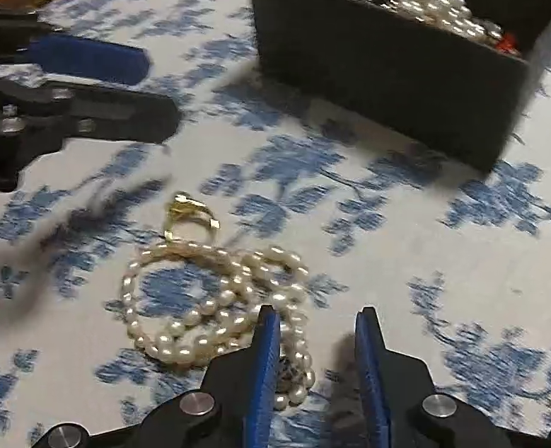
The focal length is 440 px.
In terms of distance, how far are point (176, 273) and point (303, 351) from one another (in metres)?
0.054

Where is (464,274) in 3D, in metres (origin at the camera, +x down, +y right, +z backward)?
(0.018, 0.064, -0.139)

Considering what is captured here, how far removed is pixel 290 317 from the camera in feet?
0.446

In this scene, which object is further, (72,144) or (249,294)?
(72,144)

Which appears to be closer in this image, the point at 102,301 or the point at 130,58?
the point at 102,301

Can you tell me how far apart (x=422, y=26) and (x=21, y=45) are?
167mm

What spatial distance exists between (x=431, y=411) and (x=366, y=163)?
11.7cm

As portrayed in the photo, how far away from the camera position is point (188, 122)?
0.659 feet

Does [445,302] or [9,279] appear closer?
[445,302]

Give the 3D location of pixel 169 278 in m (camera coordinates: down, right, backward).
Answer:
(0.019, -0.038, -0.151)

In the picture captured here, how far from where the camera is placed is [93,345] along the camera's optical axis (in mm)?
137

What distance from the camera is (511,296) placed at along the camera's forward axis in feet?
0.431

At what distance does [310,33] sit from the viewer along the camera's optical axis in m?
0.174

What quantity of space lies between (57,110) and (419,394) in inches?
4.92

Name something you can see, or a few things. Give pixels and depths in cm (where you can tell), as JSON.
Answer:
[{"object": "black open box", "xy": [391, 70], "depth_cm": 15.9}, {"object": "gold clasp", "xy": [193, 213], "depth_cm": 16.5}, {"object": "loose pearl necklace", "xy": [207, 303]}]

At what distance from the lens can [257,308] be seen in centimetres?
13.8

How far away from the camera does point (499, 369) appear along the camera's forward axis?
0.386 feet

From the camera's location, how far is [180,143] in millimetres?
192
